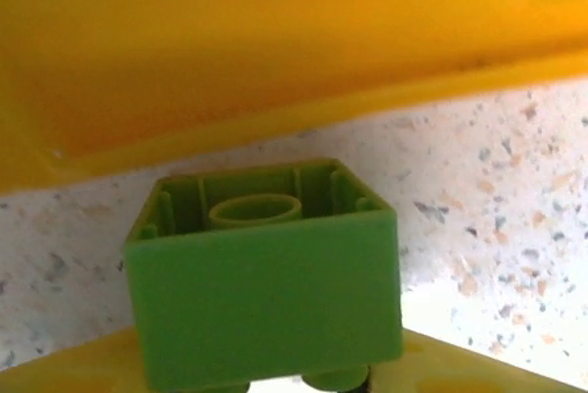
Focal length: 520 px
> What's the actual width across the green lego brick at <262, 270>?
3.3 cm
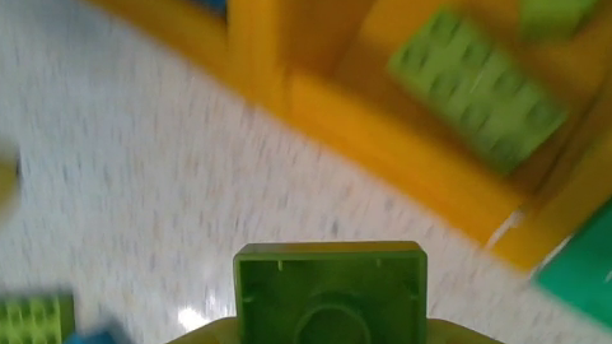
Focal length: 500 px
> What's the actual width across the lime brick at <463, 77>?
3.2 cm
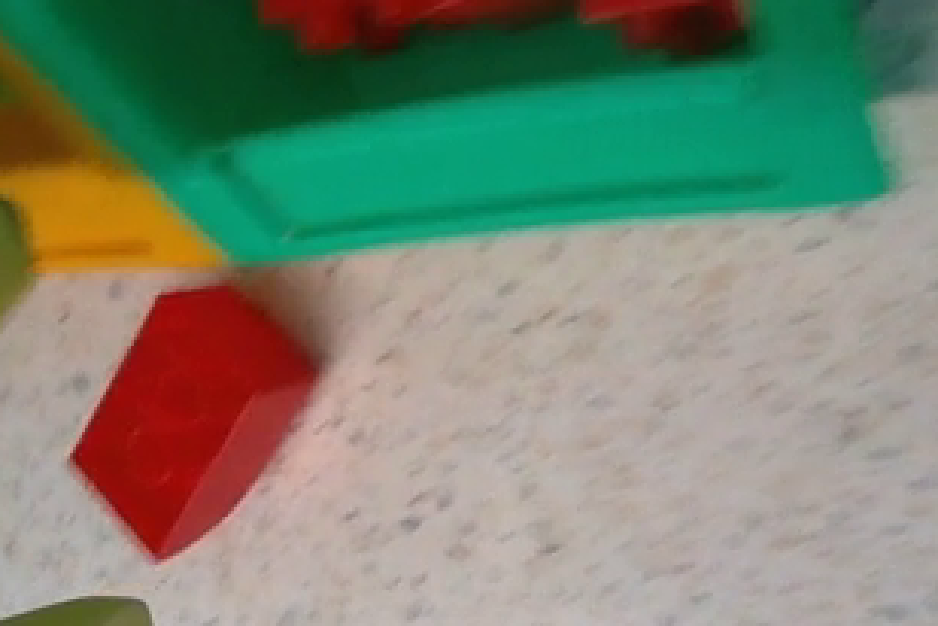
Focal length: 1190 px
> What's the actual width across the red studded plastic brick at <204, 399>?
3.6 cm
